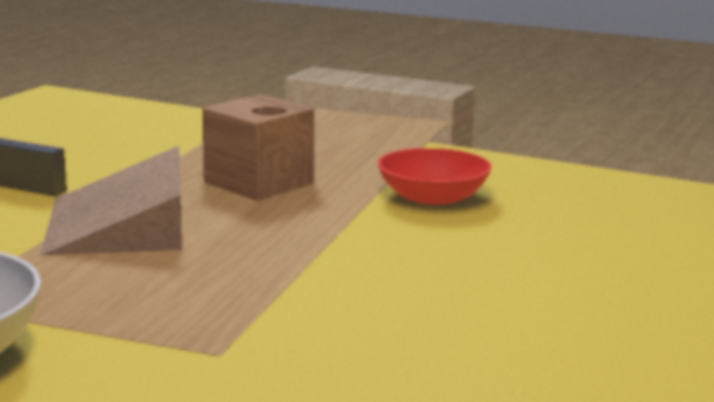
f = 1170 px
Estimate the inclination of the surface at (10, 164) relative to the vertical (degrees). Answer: 0 degrees
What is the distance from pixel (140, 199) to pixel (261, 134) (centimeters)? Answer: 12.5 cm
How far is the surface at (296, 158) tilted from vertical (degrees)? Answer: 0 degrees
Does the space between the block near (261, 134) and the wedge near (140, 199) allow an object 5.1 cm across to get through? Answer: no
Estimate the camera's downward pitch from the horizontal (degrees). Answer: 19 degrees
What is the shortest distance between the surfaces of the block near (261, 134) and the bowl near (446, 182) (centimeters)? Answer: 5.6 cm
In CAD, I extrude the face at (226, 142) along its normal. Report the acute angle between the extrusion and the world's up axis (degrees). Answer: 90 degrees
